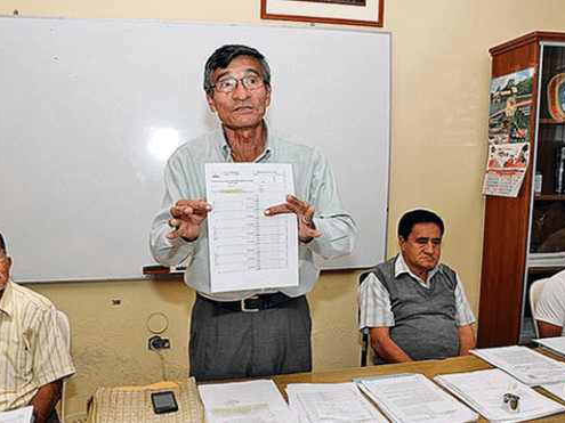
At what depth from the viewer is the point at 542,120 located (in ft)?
8.84

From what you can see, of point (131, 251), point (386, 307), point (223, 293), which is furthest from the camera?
point (131, 251)

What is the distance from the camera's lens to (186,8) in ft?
8.35

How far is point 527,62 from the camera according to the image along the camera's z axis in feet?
8.65

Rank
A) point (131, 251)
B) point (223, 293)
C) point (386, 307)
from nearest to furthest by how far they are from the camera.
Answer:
point (223, 293)
point (386, 307)
point (131, 251)

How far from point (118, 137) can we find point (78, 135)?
0.19 metres

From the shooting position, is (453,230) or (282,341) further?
(453,230)

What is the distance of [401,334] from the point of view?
7.14ft

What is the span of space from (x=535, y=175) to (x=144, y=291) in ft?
7.14

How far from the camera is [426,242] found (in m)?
2.21

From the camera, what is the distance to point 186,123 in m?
2.59

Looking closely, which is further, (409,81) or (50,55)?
(409,81)

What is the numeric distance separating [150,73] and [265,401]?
176 cm

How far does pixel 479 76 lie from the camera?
9.63 ft

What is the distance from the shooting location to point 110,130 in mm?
2509

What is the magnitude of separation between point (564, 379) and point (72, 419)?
2.31 metres

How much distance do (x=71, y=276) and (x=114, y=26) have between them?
49.9 inches

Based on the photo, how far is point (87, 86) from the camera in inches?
96.8

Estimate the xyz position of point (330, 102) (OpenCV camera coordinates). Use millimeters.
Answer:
(258, -591, 2726)

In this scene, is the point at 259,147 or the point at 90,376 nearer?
the point at 259,147

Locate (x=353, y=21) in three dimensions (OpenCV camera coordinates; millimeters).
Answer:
(382, -1030, 2734)

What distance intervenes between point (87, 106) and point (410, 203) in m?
1.83

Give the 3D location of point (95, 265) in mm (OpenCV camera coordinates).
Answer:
(-958, 275, 2556)
